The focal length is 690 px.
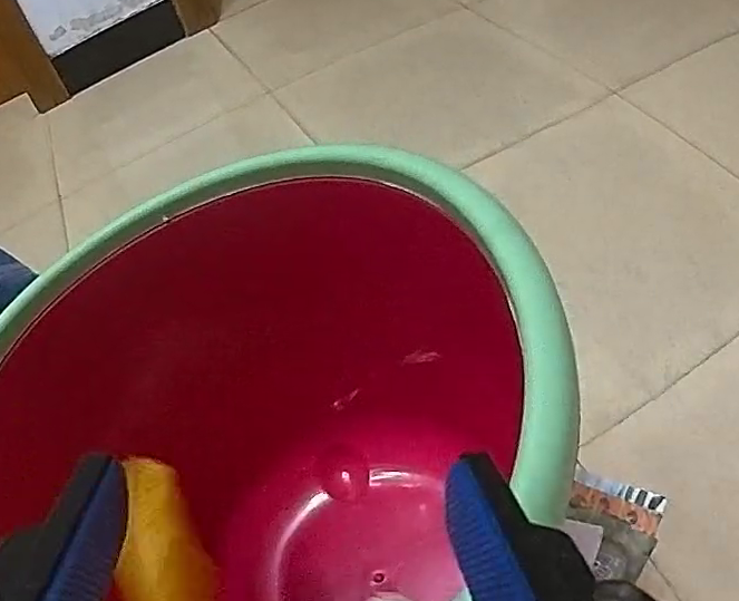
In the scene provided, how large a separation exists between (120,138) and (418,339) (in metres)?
1.265

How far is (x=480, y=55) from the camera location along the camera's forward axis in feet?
4.282

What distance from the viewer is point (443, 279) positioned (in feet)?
0.898

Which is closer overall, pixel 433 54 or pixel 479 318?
pixel 479 318

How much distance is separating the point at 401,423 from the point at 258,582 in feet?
0.440

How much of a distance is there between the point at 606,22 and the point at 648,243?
0.650 m

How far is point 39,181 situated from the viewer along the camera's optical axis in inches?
54.20

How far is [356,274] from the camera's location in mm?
315

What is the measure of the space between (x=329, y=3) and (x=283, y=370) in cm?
146.6

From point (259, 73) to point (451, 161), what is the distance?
0.577 m

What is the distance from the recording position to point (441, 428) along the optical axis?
0.401 m

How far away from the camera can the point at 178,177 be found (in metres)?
1.251

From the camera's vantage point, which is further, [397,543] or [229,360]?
[397,543]

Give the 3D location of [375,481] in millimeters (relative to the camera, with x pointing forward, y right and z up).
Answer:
(435, 5, -117)

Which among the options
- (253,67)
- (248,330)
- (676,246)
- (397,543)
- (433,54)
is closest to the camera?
(248,330)

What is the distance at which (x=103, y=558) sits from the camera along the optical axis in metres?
0.093

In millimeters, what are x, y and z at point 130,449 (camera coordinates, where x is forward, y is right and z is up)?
(343, -125, -80)

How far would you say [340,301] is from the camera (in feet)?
1.102

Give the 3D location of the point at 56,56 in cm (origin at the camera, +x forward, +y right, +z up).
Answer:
(154.1, -78.8, 63.0)

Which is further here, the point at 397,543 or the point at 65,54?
the point at 65,54

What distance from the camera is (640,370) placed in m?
0.777

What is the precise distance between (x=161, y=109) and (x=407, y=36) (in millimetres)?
573

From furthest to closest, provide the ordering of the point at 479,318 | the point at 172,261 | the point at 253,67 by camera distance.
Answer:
the point at 253,67
the point at 172,261
the point at 479,318
